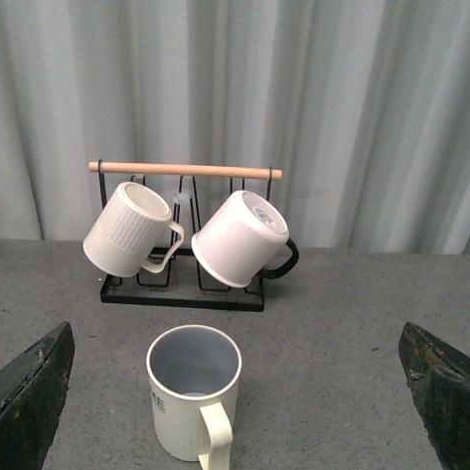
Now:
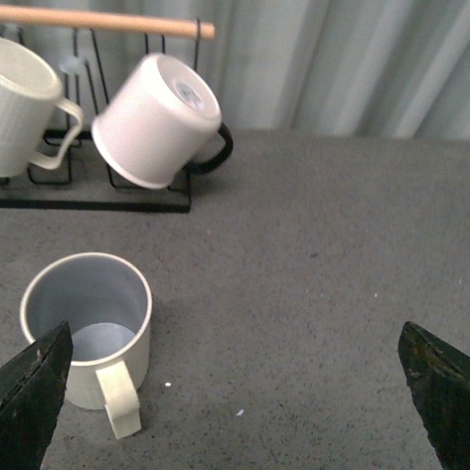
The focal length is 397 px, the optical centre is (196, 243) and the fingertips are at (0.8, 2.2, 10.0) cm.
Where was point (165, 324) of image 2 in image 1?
[245, 398]
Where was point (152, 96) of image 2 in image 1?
[238, 217]
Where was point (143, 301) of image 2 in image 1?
[233, 365]
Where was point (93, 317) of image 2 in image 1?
[188, 386]
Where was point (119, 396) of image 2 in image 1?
[218, 427]
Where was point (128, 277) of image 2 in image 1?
[222, 346]
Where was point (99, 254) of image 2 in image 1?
[200, 327]
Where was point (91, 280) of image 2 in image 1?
[193, 348]
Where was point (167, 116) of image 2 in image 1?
[248, 231]
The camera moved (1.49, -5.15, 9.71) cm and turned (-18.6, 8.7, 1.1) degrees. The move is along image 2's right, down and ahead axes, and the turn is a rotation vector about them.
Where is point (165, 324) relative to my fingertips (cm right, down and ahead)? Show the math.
Match in image 1: (245, 398)
Lens distortion: small
Without the rotation = (245, 398) rotated by (18.6, -8.7, -1.1) degrees = (184, 261)
Disparity in y = 261 - 324 = -63 px
Pixels from centre = 261 - 243 = 18 px
Depth = (focal length · move down - pixels from centre · move ahead) / disparity = (397 · (-5.15) - 18 · 9.71) / (-63) = (-2044.55 - 174.78) / (-63) = -2219.33 / (-63) = 35.2 cm
Right of the camera = (x - centre x) · depth / focal length = (165 - 196) · 35.2 / 397 = -2.7 cm
Down from the camera = (y - centre y) · depth / focal length = (324 - 243) · 35.2 / 397 = 7.2 cm
From the fingertips = (right, down, depth) - fingertips = (-2.7, 7.2, 35.2) - (0.8, 2.2, 10.0) = (-3.5, 5.0, 25.2) cm
If I closed now, would that point be between the fingertips? no
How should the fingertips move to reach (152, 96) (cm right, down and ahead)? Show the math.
Match in image 1: (238, 217)
Lens distortion: small
Without the rotation = (238, 217) rotated by (18.6, -8.7, -1.1) degrees = (176, 80)
Disparity in x = 176 - 152 = 24 px
Pixels from centre = 176 - 196 = -20 px
Depth = (focal length · move right - pixels from centre · move ahead) / disparity = (397 · 1.49 - (-20) · 9.71) / 24 = (591.53 - (-194.2)) / 24 = 785.73 / 24 = 32.7 cm
Right of the camera = (x - centre x) · depth / focal length = (152 - 196) · 32.7 / 397 = -3.6 cm
Down from the camera = (y - centre y) · depth / focal length = (96 - 243) · 32.7 / 397 = -12.1 cm
From the fingertips = (right, down, depth) - fingertips = (-3.6, -12.1, 32.7) - (0.8, 2.2, 10.0) = (-4.4, -14.3, 22.7) cm
If I closed now, would that point be between the fingertips? no
